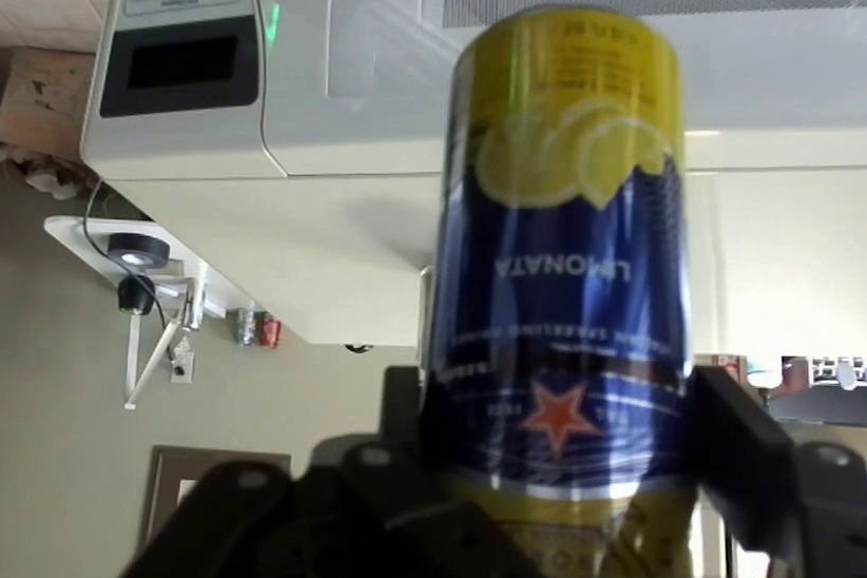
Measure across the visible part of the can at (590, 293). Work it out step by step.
Real size ≈ 5.0 cm
Opposite edges: (432, 293), (687, 293)
Apparent size = 687 - 432 = 255 px
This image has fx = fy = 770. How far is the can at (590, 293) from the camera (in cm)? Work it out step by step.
Distance from the camera = focal length * real size / apparent size = 770 * 5.0 / 255 = 15.1 cm
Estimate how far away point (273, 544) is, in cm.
11.1
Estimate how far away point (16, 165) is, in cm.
259.5
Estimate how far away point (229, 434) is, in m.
2.481
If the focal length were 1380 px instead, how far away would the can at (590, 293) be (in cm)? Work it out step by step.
Distance from the camera = focal length * real size / apparent size = 1380 * 5.0 / 255 = 27.1 cm
